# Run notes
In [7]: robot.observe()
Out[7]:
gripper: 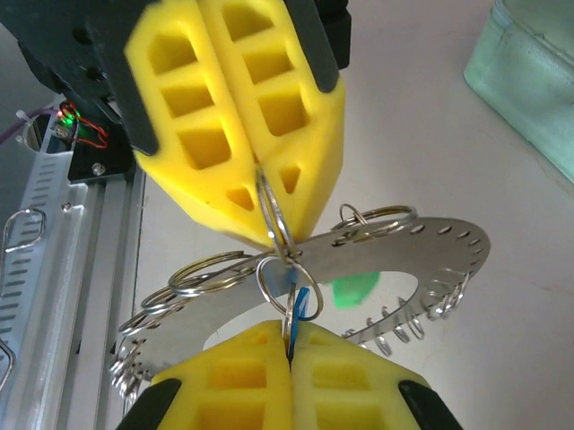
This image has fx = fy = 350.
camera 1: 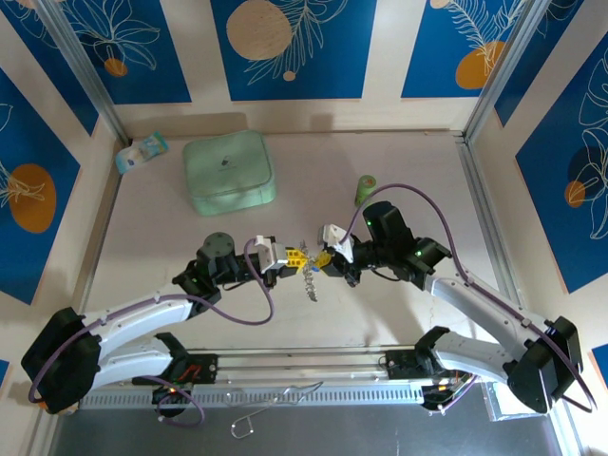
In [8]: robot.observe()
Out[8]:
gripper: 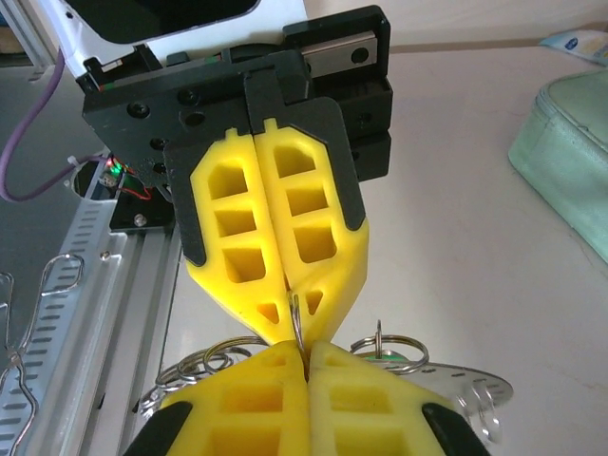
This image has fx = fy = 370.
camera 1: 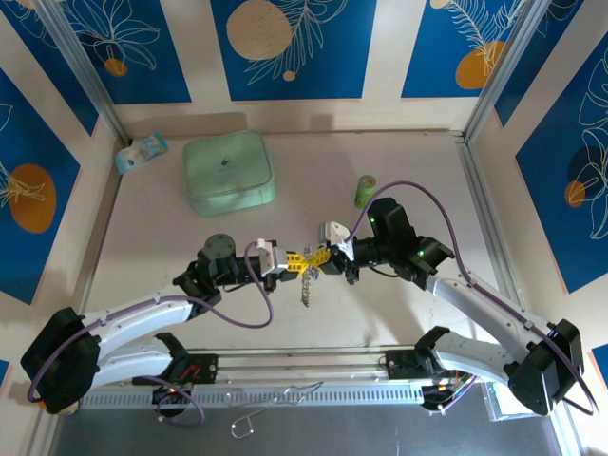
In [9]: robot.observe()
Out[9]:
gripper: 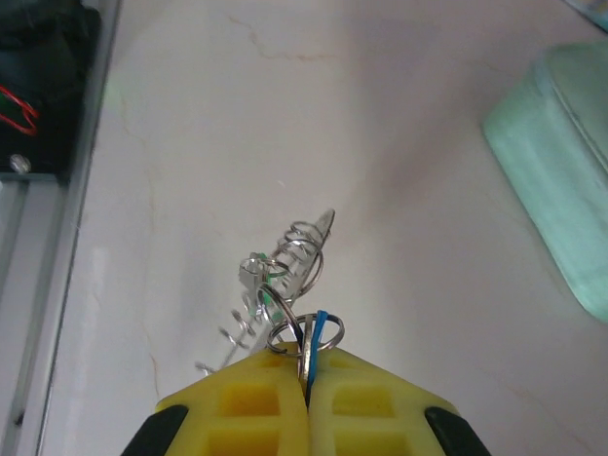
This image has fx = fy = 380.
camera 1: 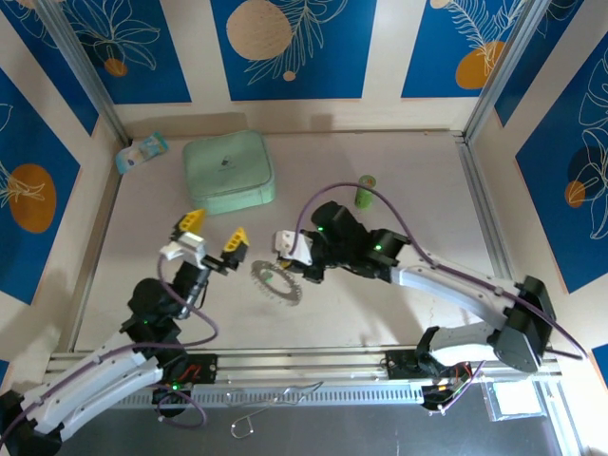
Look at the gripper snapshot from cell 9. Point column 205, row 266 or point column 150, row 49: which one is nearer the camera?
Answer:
Point column 205, row 266 is closer to the camera.
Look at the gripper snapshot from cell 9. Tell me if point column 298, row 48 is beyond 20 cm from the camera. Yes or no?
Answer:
yes
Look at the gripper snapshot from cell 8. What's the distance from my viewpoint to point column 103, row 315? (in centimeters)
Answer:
Somewhere near 34.5 cm.
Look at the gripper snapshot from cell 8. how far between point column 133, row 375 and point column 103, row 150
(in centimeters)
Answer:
It comes to 31.7 cm.
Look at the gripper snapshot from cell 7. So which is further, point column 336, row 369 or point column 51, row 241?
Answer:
Point column 51, row 241 is more distant.
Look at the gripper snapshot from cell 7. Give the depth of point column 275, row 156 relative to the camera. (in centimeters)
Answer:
Around 7.9 cm.
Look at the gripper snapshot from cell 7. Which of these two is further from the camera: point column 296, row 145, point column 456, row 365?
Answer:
Point column 456, row 365 is further.
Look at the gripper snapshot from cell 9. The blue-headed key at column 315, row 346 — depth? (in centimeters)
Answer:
Roughly 8.5 cm.
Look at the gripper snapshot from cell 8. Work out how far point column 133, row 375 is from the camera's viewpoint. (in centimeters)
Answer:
Somewhere near 31.1 cm.
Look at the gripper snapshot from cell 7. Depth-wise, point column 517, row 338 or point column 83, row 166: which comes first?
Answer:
Point column 517, row 338 is nearer.
